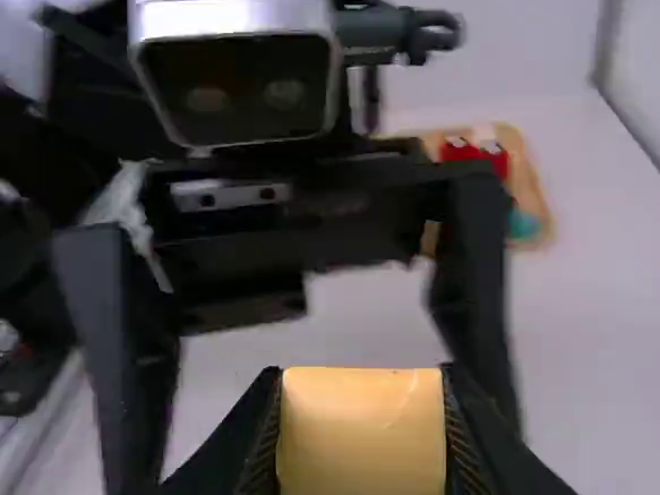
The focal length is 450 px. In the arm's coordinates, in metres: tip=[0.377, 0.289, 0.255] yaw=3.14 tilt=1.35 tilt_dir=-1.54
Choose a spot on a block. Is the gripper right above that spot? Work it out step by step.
Block: at (362, 433)
Spot straight below the gripper: (366, 391)
Offset right in the image: about 0.000 m
Offset up in the image: about -0.012 m
Image right, in the arm's axes = (cos(yaw), sin(yaw)) = (cos(3.14), sin(3.14)) = (-1.000, 0.002)
Image up, in the arm's axes = (-sin(yaw), cos(yaw)) = (-0.002, -1.000)
Move = offset right * image right + offset up * image up = 0.000 * (-1.000, 0.002) + (-0.012) * (-0.002, -1.000) = (0.000, 0.012) m
New position = tip + move = (0.377, 0.289) + (0.000, 0.012) = (0.377, 0.301) m
Distance to move = sqrt(0.000^2 + 0.012^2) = 0.012 m
Lined up (within 0.02 m)? 0.012 < 0.02, so yes
